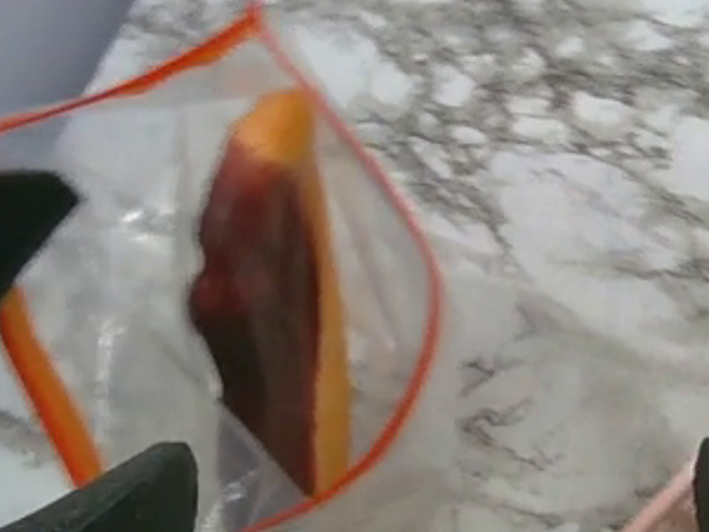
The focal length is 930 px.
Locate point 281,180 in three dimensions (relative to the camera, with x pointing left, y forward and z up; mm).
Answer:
(25, 341, 30)

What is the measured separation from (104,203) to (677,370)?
39.7cm

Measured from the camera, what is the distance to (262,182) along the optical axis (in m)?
0.339

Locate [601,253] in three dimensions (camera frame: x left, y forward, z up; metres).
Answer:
(-0.120, 0.442, 0.007)

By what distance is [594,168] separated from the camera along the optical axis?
0.460m

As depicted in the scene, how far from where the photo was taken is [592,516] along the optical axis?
39.7cm

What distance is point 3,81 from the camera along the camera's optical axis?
0.692 metres

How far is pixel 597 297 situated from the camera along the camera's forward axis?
43.4 centimetres

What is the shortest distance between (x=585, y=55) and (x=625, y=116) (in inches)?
1.84

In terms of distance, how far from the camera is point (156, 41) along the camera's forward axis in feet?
2.216

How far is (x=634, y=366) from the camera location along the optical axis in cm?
41.2

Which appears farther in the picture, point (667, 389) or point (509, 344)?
point (509, 344)

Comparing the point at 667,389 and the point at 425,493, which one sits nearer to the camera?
the point at 667,389

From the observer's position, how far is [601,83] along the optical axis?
476 mm

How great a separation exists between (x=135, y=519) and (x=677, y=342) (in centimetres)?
33.1

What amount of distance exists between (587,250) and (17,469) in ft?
1.243

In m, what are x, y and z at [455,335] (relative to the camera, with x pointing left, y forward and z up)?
(-0.052, 0.467, -0.035)

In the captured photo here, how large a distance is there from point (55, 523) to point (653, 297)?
1.168 ft

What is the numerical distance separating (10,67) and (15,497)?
0.299 meters

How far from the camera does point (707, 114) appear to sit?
1.439 ft

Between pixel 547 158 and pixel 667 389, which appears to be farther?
pixel 547 158
